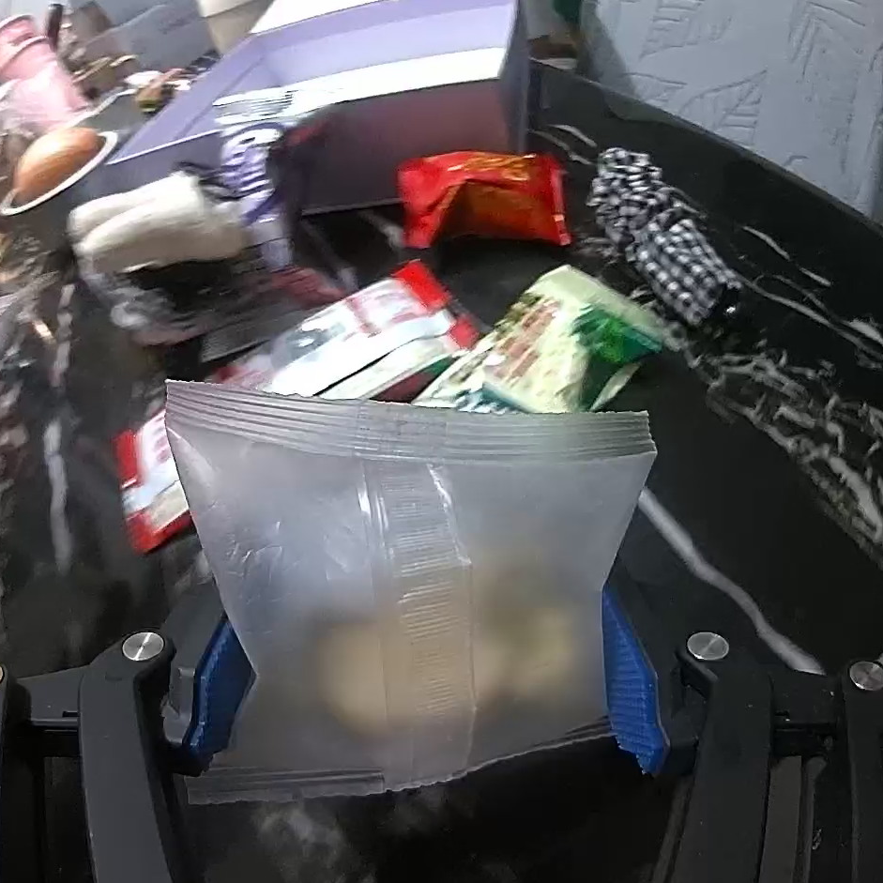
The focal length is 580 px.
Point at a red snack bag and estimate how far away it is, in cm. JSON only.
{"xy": [484, 197], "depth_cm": 21.9}
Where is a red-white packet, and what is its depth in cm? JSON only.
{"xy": [372, 338], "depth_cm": 20.0}
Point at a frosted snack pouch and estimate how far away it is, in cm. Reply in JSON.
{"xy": [400, 563], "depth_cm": 8.4}
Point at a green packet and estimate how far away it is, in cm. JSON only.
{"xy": [550, 338], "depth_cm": 17.7}
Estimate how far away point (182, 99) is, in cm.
33.4
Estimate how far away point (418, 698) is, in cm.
8.5
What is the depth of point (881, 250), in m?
0.19
